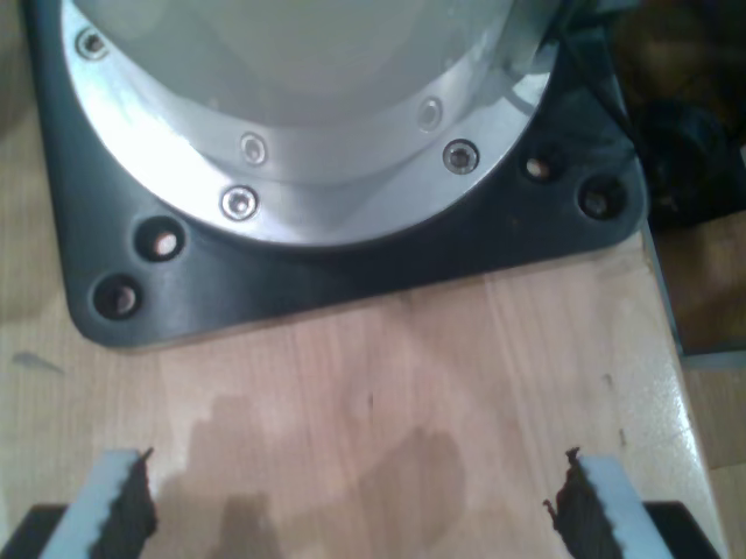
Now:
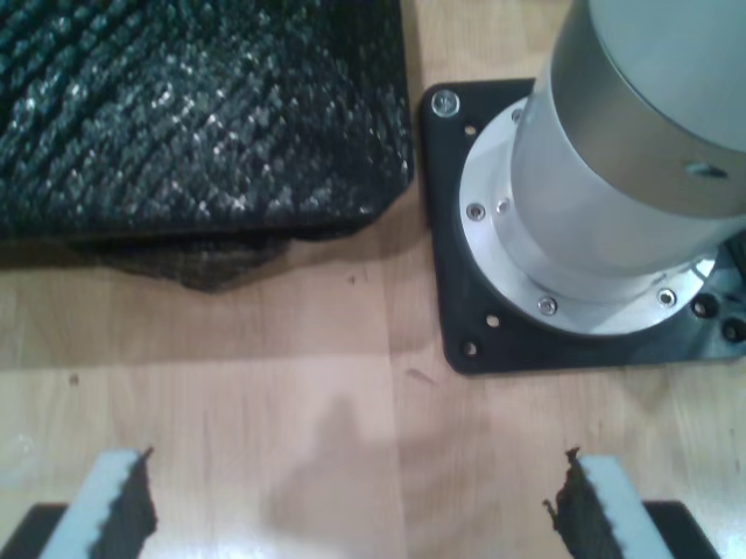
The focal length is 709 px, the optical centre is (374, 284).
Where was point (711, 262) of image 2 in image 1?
[543, 78]
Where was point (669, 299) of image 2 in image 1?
[467, 159]
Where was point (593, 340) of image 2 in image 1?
[340, 254]
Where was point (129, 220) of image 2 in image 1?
out of view
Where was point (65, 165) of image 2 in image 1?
out of view
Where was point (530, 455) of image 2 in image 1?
[248, 476]
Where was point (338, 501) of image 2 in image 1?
out of view
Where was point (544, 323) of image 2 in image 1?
[238, 234]
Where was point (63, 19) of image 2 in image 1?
out of view
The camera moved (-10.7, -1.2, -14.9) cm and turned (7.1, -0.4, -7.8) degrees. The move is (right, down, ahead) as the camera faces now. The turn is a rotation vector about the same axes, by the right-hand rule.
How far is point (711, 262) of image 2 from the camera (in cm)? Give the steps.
Match in image 1: (543, 78)
Lens distortion: small
Without the rotation = (543, 78) rotated by (-7.1, 0.4, 7.8) degrees = (564, 194)
Disparity in x = 564 - 711 = -147 px
Pixels from centre = 564 - 374 = 190 px
Depth = (focal length * move right - pixels from centre * move ahead) / disparity = (709 * (-10.7) - 190 * (-14.9)) / (-147) = (-7586.3 - (-2831)) / (-147) = -4755.3 / (-147) = 32.3 cm
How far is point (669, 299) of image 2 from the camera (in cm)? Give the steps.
Match in image 1: (467, 159)
Lens distortion: small
Without the rotation = (467, 159) rotated by (-7.1, 0.4, 7.8) degrees = (481, 262)
Disparity in x = 481 - 669 = -188 px
Pixels from centre = 481 - 374 = 107 px
Depth = (focal length * move right - pixels from centre * move ahead) / disparity = (709 * (-10.7) - 107 * (-14.9)) / (-188) = (-7586.3 - (-1594.3)) / (-188) = -5992 / (-188) = 31.9 cm
